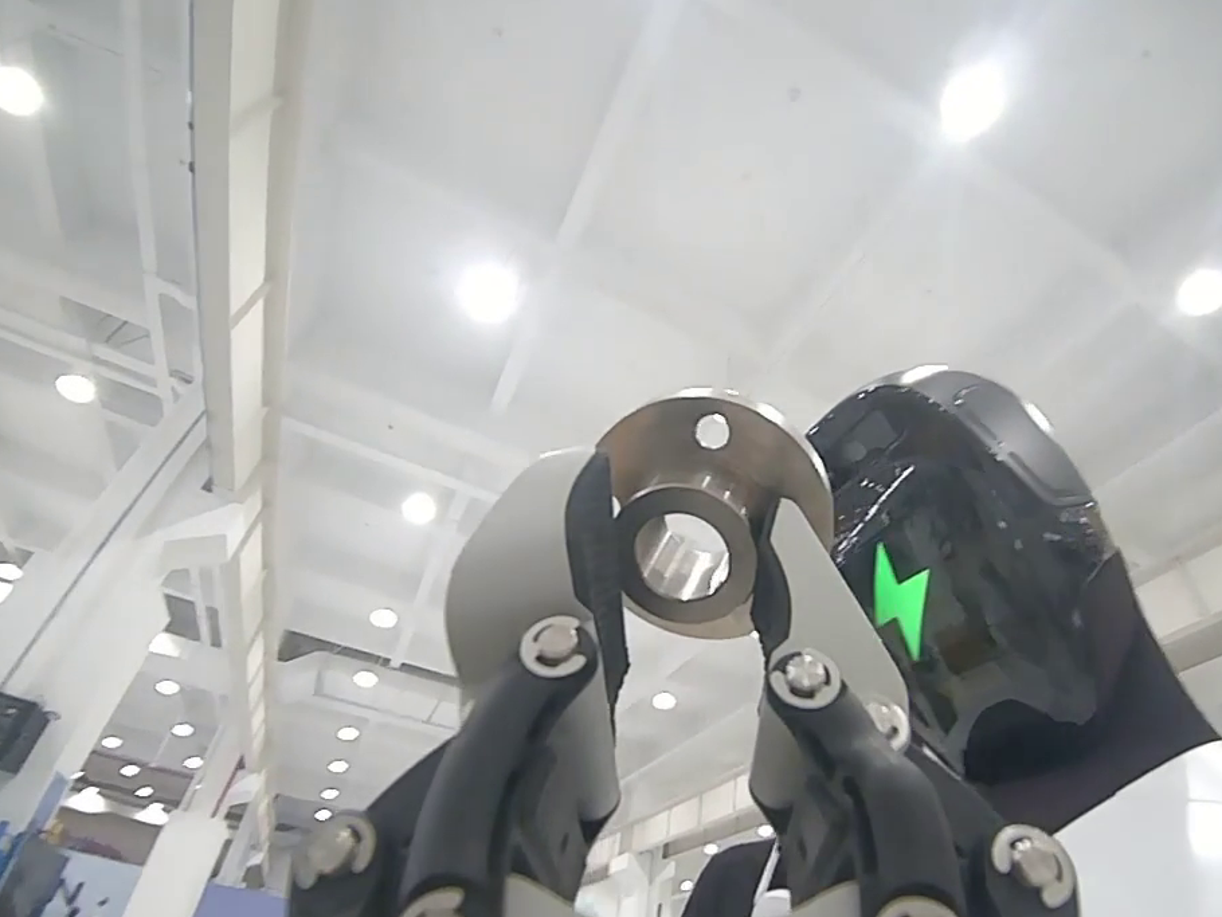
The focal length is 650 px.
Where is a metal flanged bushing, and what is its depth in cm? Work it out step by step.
Position in the image: (704, 463)
Endpoints: (700, 389), (744, 634)
Size in the image = sqrt((744 - 700)^2 + (634 - 389)^2) = 249 px
Actual size: about 5.4 cm
Depth = focal length * actual size / size in the image = 650 * 5.4 / 249 = 14.1 cm
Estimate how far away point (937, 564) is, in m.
0.340
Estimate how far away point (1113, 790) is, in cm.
27.3
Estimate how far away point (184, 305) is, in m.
4.954
